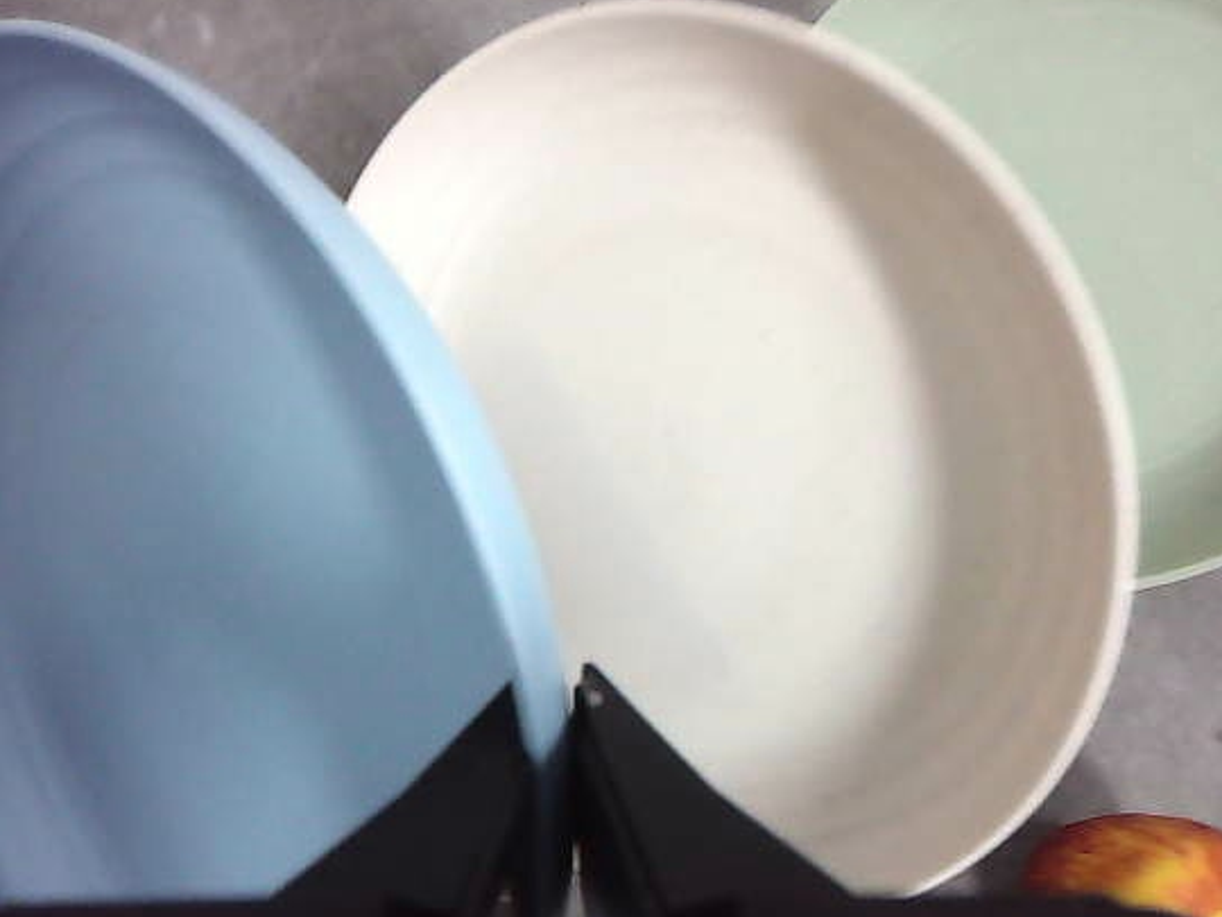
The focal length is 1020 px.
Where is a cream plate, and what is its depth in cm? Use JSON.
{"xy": [788, 399], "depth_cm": 22.8}
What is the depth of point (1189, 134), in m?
0.30
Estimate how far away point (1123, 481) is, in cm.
17.8
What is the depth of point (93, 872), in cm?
21.6
